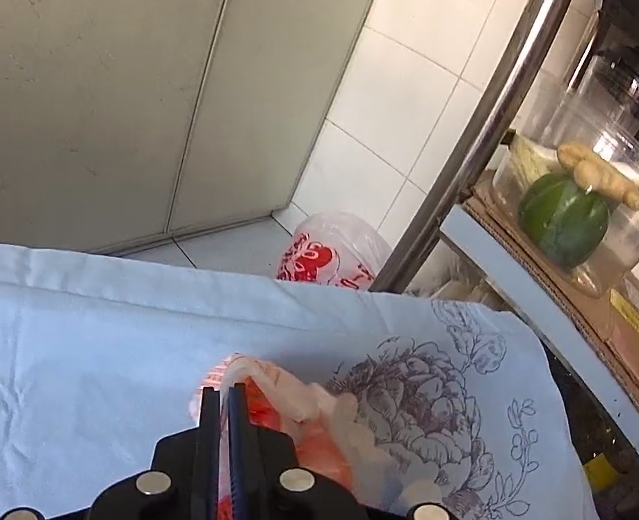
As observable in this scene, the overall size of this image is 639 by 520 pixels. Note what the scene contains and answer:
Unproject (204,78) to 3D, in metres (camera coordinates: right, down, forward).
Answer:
(-0.186, -0.320, 0.683)

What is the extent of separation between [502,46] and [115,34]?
674 millimetres

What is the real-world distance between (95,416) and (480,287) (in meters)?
0.523

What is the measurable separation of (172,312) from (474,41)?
80.1 centimetres

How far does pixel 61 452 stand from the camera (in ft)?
0.441

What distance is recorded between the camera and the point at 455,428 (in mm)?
240

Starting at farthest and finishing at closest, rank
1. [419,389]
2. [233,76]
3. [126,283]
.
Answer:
[233,76], [419,389], [126,283]

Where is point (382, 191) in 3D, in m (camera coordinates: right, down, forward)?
(0.148, -0.157, 0.975)

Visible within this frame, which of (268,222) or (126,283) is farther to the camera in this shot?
(268,222)

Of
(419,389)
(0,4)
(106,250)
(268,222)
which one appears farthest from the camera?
(268,222)

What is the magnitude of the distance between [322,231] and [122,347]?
735 millimetres

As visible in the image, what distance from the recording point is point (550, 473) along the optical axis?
0.238 m

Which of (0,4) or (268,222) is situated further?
(268,222)

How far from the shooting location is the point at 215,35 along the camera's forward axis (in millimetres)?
636

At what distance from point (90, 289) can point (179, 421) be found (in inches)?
3.07

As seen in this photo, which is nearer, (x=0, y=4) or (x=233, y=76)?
(x=0, y=4)

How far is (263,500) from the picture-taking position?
0.241 ft

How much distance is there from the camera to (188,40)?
0.604 meters

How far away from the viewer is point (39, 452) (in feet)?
0.424

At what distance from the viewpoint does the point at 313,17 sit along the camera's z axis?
0.755 meters

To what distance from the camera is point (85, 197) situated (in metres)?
0.659

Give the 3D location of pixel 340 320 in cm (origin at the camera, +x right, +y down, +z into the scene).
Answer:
(1.2, 3.4, 24.2)

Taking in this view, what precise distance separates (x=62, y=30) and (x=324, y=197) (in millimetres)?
747
